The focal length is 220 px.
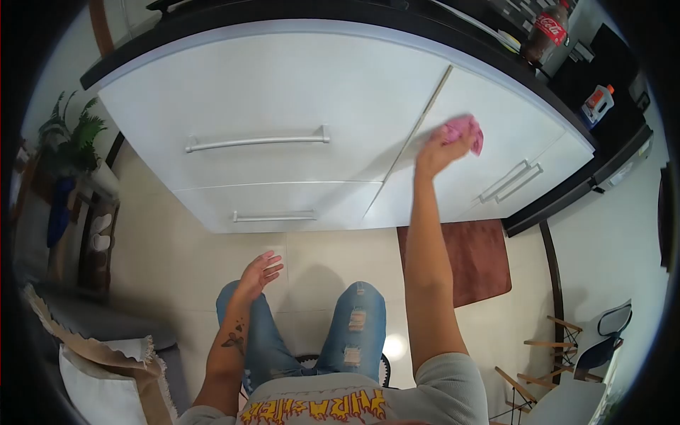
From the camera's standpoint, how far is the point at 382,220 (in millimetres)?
772

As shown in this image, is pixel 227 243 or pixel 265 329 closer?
pixel 265 329

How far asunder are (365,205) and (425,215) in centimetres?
32.7

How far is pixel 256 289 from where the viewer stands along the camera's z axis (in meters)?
0.470

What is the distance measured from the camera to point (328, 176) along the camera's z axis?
533 mm

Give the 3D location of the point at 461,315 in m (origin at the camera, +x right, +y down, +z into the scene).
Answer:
(0.593, 0.483, 0.887)

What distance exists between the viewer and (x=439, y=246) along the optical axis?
350 mm

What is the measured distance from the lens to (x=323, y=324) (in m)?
0.808

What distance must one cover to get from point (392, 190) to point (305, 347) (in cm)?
67.5

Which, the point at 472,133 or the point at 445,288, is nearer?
the point at 445,288

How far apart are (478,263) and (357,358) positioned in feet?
2.788

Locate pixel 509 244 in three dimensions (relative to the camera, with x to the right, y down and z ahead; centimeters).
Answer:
(107.4, 17.3, 108.8)

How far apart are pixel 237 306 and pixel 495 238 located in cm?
135.0

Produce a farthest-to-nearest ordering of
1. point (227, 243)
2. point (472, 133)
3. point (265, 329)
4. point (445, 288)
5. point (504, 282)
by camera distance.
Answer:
point (504, 282) > point (227, 243) > point (265, 329) > point (472, 133) > point (445, 288)

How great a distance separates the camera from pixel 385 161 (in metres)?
0.490

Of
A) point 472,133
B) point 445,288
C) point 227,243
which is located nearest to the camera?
point 445,288

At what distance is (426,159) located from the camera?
1.226 ft

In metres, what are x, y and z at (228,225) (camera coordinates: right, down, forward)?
(-0.364, 0.023, 0.631)

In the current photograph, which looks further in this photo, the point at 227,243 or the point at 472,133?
the point at 227,243

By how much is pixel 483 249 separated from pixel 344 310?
0.896 metres

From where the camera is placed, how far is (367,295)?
62.7 cm

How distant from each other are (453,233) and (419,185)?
810 millimetres

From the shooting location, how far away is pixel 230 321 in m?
0.377
